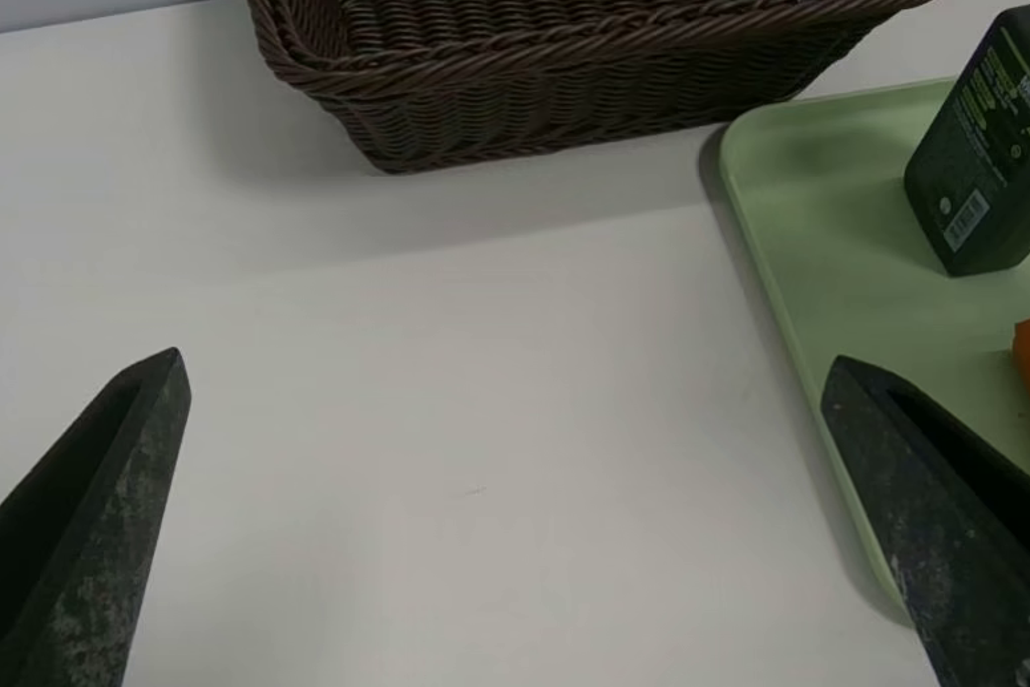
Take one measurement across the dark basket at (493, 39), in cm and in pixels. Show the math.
True span: about 26.5 cm
Edges: (259, 47), (851, 47)
Span in pixels = 851 - 259 = 592 px
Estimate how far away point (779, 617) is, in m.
0.33
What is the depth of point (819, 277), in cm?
39.5
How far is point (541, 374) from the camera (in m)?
0.39
